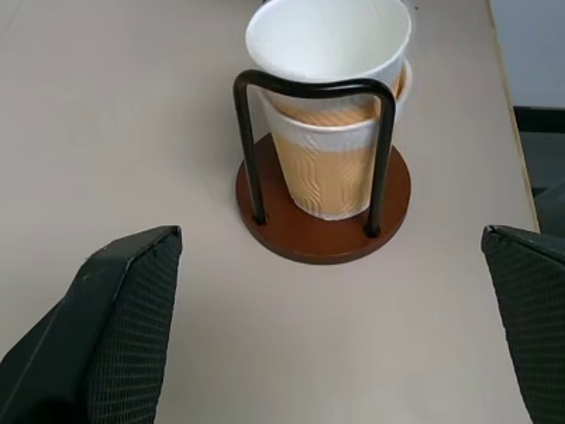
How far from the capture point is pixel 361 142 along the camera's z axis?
0.852 feet

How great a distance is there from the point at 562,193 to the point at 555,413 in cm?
46.3

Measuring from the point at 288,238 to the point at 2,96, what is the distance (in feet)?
0.818

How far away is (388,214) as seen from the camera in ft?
1.050

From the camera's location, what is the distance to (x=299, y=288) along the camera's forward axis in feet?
1.011

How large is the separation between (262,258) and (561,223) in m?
0.303

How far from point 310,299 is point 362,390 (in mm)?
55

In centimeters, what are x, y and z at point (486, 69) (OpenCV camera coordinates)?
(14.3, -10.0, 38.9)

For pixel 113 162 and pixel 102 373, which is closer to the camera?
pixel 102 373

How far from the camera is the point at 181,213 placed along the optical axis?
0.338 m

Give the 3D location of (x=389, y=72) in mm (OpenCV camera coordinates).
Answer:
(44, -58, 229)

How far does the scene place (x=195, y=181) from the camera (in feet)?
1.147

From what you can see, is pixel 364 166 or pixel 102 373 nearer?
pixel 102 373

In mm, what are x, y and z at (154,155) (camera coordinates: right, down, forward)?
(-84, -37, 362)

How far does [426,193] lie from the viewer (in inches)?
13.21

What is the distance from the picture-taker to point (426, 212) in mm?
329

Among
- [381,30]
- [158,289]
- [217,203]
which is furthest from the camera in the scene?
[217,203]

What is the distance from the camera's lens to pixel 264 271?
31.5cm

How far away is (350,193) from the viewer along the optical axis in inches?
11.66

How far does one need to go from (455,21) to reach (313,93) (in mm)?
248

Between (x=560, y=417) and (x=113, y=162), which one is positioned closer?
(x=560, y=417)

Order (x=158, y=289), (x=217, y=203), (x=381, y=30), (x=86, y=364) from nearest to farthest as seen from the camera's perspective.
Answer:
(x=86, y=364) < (x=158, y=289) < (x=381, y=30) < (x=217, y=203)

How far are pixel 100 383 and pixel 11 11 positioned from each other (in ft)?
1.579
